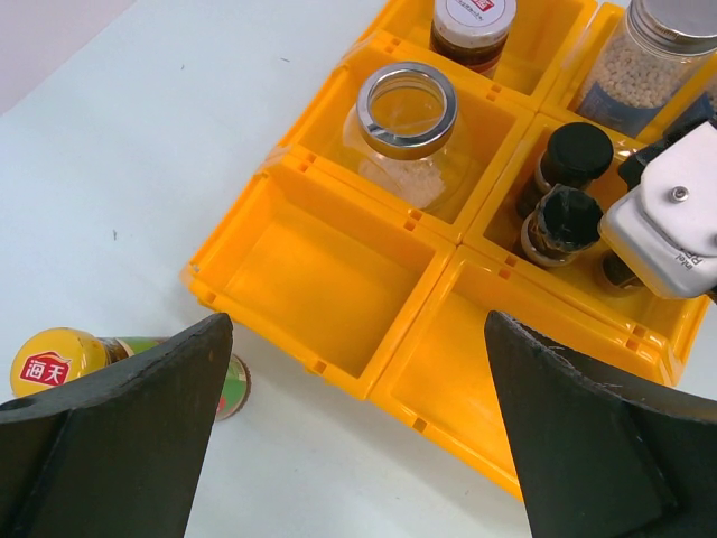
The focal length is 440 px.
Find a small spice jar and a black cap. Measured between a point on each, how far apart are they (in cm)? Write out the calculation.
Small spice jar: at (663, 39), depth ≈ 25.6 cm
Black cap: at (578, 156), depth ≈ 27.8 cm
Gap in the image plane ≈ 7.5 cm
Depth gap = 27.8 − 25.6 = 2.2 cm
Distance = √(gap in the image plane² + depth gap²) = √(7.5² + 2.2²) = 7.8 cm
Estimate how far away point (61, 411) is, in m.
0.069
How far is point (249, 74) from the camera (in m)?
0.440
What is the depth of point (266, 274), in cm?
37.6
